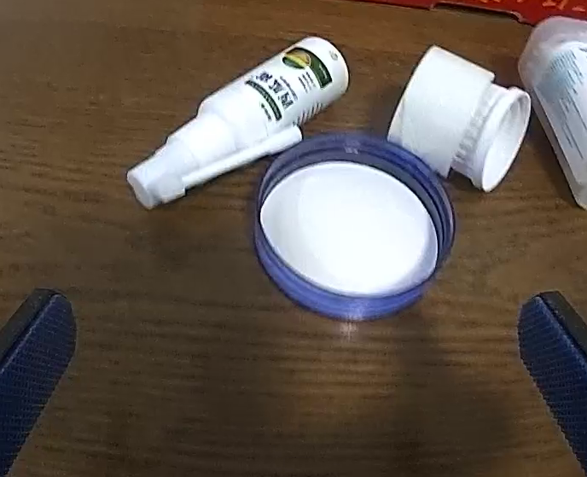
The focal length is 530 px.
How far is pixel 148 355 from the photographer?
15.2 cm

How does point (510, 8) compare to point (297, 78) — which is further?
point (510, 8)

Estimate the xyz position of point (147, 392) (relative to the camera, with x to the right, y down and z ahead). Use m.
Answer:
(-0.042, 0.046, 0.146)

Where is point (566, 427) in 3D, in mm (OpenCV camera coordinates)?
(52, 39, 89)

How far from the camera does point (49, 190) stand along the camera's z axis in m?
0.180

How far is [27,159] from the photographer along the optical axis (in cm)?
18.7

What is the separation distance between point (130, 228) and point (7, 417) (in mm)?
104

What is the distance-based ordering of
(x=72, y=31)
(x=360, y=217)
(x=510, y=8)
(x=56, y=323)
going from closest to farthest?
(x=56, y=323)
(x=360, y=217)
(x=72, y=31)
(x=510, y=8)

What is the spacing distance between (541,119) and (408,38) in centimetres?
8.4

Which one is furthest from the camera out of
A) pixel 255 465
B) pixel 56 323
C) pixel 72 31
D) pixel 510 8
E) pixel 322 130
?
pixel 510 8

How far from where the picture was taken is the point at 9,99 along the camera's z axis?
0.669 feet

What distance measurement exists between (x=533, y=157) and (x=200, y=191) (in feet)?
0.470

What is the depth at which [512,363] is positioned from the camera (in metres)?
0.160

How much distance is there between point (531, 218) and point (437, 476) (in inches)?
4.28

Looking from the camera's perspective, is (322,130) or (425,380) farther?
(322,130)

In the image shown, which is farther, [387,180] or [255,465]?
[387,180]

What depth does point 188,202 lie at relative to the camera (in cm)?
18.4

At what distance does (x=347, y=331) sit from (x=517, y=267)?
69 millimetres

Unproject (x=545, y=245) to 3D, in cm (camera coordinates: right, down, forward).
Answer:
(9.7, 0.6, 18.8)

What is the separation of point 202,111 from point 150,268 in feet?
0.187

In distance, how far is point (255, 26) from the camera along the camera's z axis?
0.813 ft

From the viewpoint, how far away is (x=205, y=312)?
16.2cm

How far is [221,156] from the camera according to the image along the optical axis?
0.170m
